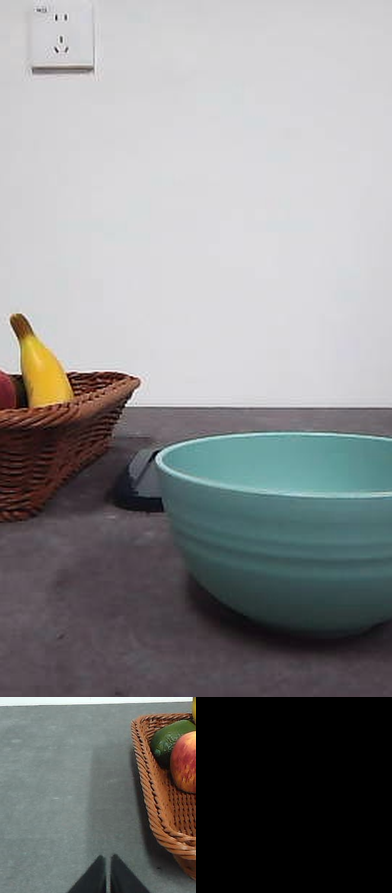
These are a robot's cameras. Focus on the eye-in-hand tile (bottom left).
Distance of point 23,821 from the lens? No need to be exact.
Point 23,821 appears at a camera distance of 13 inches.
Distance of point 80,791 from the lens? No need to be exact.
Point 80,791 appears at a camera distance of 15 inches.
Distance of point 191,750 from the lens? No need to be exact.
Point 191,750 appears at a camera distance of 13 inches.
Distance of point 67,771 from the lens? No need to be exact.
Point 67,771 appears at a camera distance of 17 inches.
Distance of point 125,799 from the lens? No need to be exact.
Point 125,799 appears at a camera distance of 14 inches.
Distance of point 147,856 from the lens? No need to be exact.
Point 147,856 appears at a camera distance of 11 inches.
